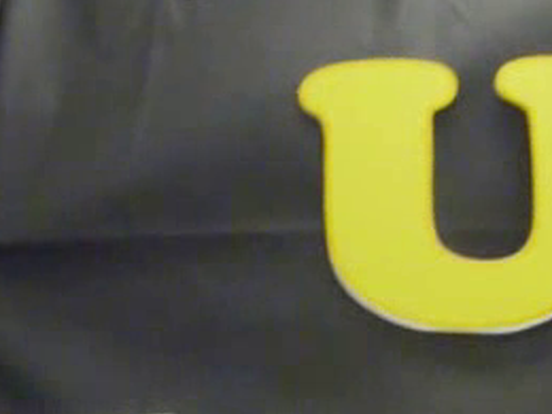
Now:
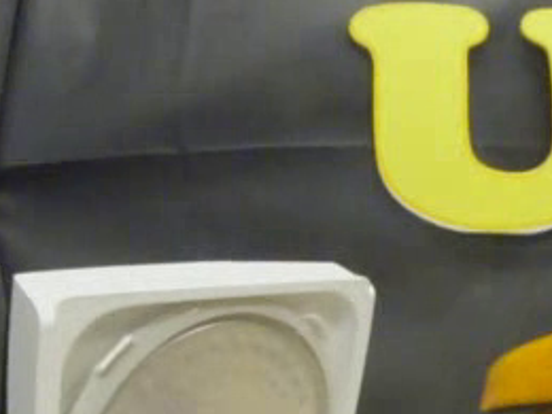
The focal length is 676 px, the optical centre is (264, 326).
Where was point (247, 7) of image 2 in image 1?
[204, 70]
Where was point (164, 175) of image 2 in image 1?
[118, 256]
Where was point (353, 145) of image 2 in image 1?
[307, 230]
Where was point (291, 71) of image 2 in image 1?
[246, 143]
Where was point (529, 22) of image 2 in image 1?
[506, 76]
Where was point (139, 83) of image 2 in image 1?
[97, 157]
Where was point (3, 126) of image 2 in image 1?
out of view
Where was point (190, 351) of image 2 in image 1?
out of view
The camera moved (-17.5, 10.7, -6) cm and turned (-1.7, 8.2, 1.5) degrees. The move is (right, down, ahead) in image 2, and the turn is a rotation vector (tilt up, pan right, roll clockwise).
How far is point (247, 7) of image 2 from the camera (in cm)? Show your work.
Match in image 1: (204, 70)
Lens distortion: too large to triangulate
Depth by eye ≈ 82.2 cm
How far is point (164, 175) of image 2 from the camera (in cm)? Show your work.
Match in image 1: (118, 256)
Lens distortion: too large to triangulate
Depth by eye ≈ 86.2 cm
